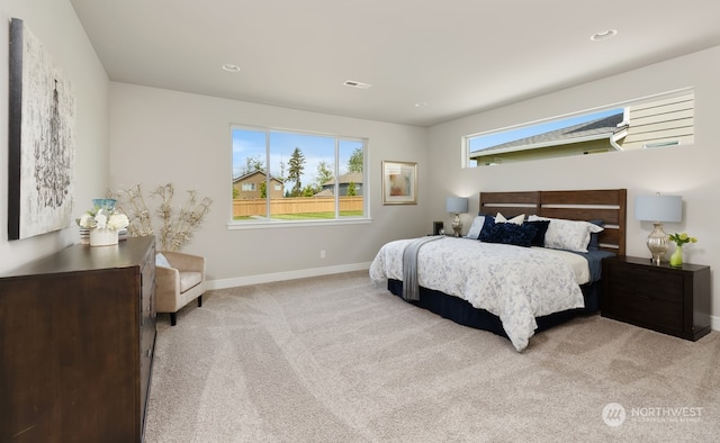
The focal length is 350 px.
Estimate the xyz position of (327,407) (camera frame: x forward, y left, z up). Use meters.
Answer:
(2.08, 0.19, -1.11)

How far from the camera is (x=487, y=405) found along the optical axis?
6.84 ft

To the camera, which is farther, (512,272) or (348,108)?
(348,108)

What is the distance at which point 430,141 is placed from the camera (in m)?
6.54

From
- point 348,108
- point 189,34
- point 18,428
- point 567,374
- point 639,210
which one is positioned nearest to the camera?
point 18,428

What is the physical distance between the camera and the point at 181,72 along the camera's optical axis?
12.3 feet

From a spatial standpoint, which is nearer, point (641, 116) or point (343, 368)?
point (343, 368)

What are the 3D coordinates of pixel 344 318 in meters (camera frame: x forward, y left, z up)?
(3.60, 0.16, -1.01)

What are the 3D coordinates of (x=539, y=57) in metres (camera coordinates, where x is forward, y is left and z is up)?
(3.39, -1.75, 1.60)

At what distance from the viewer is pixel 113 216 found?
2340 millimetres

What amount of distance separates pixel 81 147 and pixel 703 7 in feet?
15.9

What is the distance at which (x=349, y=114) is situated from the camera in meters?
5.53

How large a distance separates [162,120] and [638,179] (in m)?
5.53

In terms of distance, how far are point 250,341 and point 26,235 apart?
1.82m

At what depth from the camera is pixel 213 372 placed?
249 centimetres

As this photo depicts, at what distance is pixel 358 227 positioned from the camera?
5.91 meters

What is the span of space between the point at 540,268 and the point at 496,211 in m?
2.25

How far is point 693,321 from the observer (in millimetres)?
2982

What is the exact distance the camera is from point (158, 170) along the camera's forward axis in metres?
4.28

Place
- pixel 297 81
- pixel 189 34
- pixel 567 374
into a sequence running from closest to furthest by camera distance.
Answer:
pixel 567 374 < pixel 189 34 < pixel 297 81

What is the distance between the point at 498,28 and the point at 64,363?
11.4 ft

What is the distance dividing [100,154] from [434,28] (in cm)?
346

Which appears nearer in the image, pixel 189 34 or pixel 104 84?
pixel 189 34
